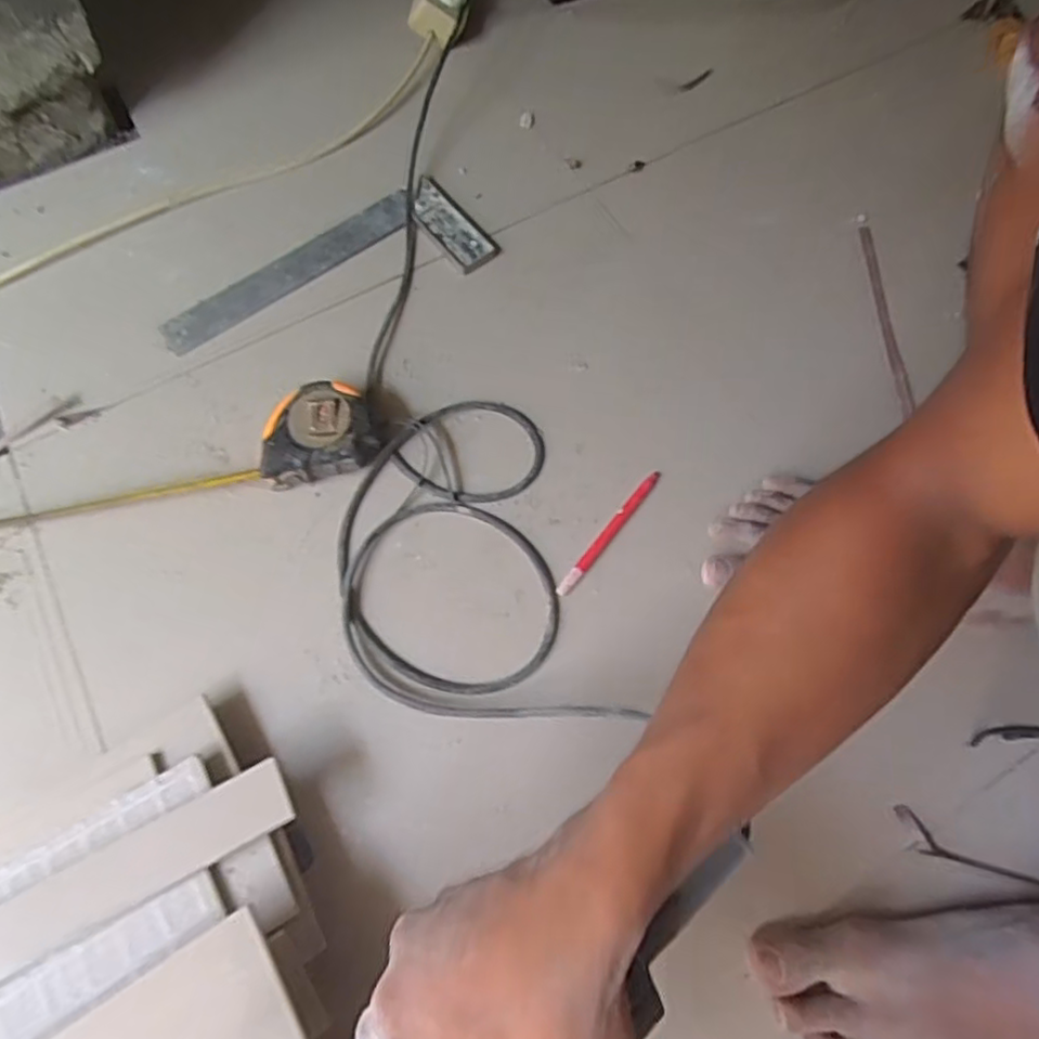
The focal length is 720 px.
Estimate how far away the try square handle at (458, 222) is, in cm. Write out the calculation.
Edge pixels: (419, 183), (492, 260)
Physical size across the line of sight ≈ 10.6 cm
Apparent size = √((492 − 419)² + (260 − 183)²) = 106 px
Distance = focal length × physical size / apparent size = 720 × 10.6 / 106 = 72.0 cm
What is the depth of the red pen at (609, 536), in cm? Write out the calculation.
Edge pixels: (657, 472), (559, 596)
Physical size across the line of sight ≈ 12.9 cm
Apparent size = √((657 − 559)² + (596 − 472)²) = 158 px
Distance = focal length × physical size / apparent size = 720 × 12.9 / 158 = 58.8 cm
